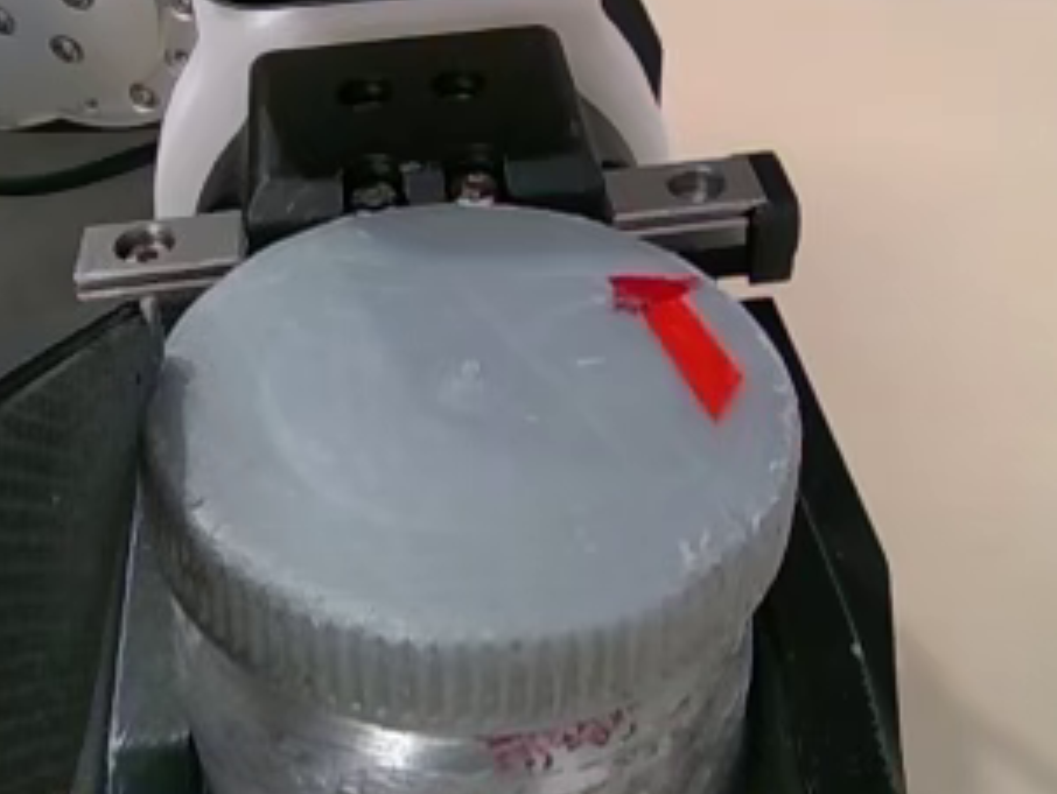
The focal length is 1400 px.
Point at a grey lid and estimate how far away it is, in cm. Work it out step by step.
Location: (453, 505)
Endpoints: (148, 468), (796, 468)
Span in the image = 796 - 148 = 648 px
Physical span ≈ 4.3 cm
Depth = focal length · physical span / span in the image = 1400 · 4.3 / 648 = 9.3 cm
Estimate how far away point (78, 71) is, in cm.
23.5
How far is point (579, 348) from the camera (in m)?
0.101
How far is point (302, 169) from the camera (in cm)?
13.7
